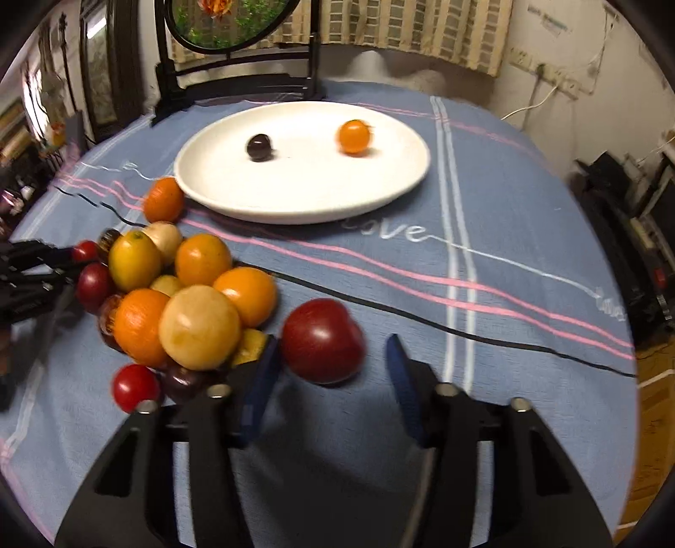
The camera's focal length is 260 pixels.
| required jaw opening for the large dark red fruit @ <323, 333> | 3.7 cm |
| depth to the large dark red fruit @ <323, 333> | 10.7 cm |
